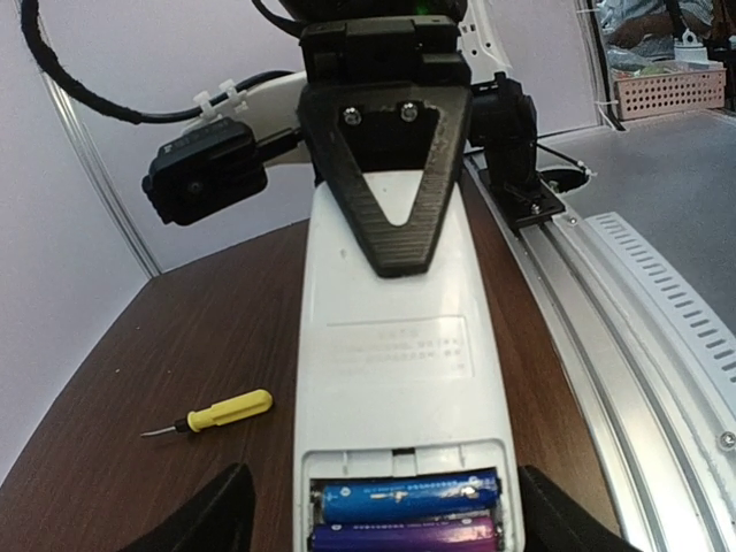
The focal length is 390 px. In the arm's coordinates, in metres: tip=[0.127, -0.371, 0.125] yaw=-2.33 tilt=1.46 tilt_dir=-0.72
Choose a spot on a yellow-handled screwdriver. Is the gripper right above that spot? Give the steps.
Yellow-handled screwdriver: pixel (254, 403)
Where the gripper would land: (382, 488)
Error right in the picture ~ -0.147 m
Error up in the picture ~ 0.152 m
Picture right, in the arm's axes = (cos(yaw), sin(yaw)) = (cos(-2.33), sin(-2.33)) = (-0.688, -0.725)
Picture up, in the arm's axes = (-sin(yaw), cos(yaw)) = (0.725, -0.688)
Move = error right * picture right + error up * picture up = -0.147 * (-0.688, -0.725) + 0.152 * (0.725, -0.688) = (0.211, 0.002) m
Target = tip + move = (0.127, -0.371) + (0.211, 0.002) = (0.338, -0.369) m
Distance to move = sqrt(0.211**2 + 0.002**2) = 0.211 m
Lined up (within 0.02 m)? 0.211 >= 0.02, so no
